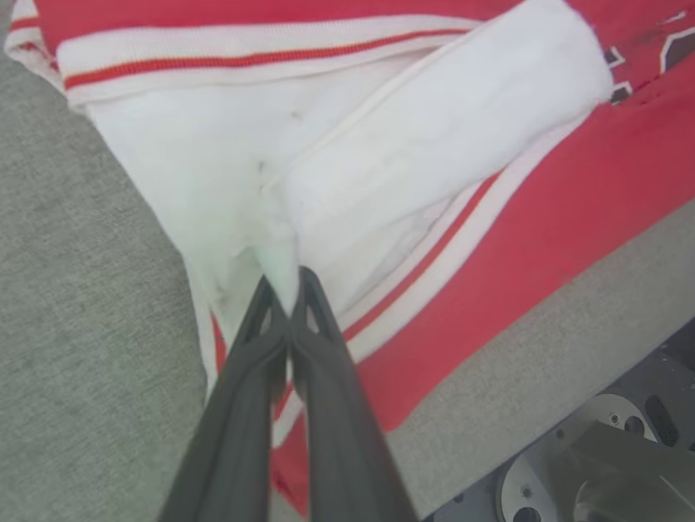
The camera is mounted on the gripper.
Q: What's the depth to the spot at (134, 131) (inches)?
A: It's 5.0 inches away.
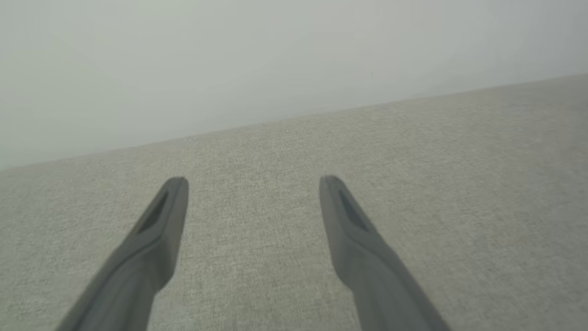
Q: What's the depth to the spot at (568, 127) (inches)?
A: It's 11.5 inches away.
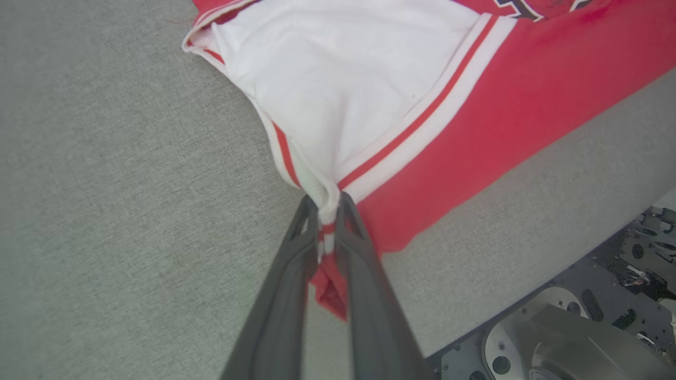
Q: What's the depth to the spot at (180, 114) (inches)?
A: It's 6.4 inches away.
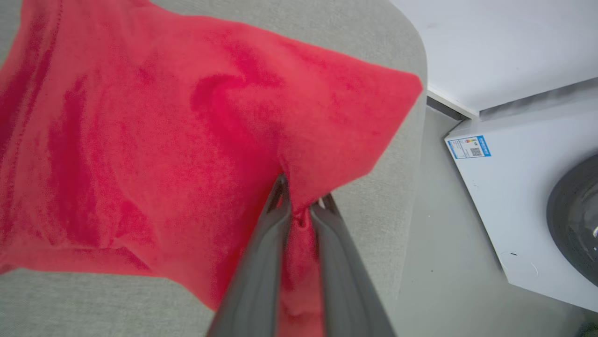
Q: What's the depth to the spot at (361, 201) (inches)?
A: It's 8.6 inches away.
